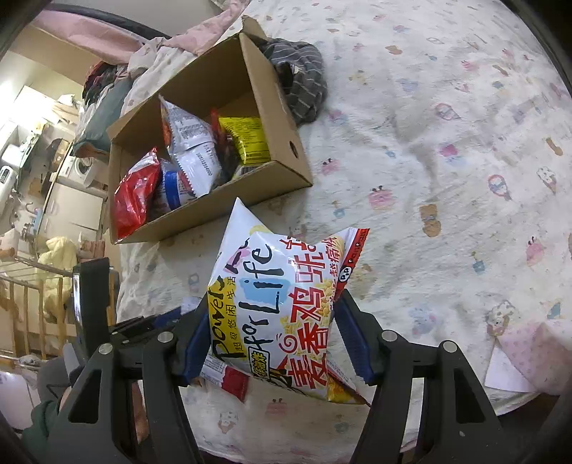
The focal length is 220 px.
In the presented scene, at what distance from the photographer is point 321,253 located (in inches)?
3.52

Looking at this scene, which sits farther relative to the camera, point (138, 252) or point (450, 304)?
point (138, 252)

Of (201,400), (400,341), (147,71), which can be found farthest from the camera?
(147,71)

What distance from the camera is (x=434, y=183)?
151mm

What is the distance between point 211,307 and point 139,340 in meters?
0.14

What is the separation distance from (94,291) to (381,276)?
0.23 metres

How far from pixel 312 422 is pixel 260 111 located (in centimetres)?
25.9

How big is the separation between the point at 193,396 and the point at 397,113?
0.41 m

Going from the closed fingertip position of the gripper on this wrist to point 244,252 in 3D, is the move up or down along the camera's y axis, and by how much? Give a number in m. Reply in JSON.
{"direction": "up", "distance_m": 0.031}

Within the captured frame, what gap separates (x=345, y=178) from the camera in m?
0.20

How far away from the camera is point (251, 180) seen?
17.2 centimetres

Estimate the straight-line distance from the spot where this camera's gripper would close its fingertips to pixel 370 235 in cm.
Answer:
9.6

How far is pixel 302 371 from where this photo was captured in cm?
7.9

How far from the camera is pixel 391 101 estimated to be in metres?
0.19

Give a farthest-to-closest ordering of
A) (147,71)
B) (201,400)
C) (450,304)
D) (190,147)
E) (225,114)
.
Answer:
(147,71) → (225,114) → (201,400) → (190,147) → (450,304)

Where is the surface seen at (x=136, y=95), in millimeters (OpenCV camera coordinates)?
(-428, -435, 463)

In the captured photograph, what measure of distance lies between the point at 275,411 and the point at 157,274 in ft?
0.87

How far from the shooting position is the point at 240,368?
0.09 m

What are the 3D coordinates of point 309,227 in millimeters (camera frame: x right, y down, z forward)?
(31, -10, 208)

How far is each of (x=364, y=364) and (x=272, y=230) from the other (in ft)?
0.58

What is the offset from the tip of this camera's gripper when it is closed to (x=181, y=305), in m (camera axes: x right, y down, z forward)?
(-0.125, 0.052, 0.128)

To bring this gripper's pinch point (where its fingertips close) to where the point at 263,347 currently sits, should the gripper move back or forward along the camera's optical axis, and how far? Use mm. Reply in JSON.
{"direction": "back", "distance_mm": 49}

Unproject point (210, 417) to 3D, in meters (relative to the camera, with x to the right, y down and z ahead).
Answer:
(-0.078, 0.212, 0.186)

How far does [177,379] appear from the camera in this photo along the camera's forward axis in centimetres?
5.9

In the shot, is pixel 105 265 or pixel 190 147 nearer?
pixel 105 265

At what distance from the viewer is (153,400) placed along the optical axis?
1.72 inches

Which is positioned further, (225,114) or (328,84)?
(225,114)
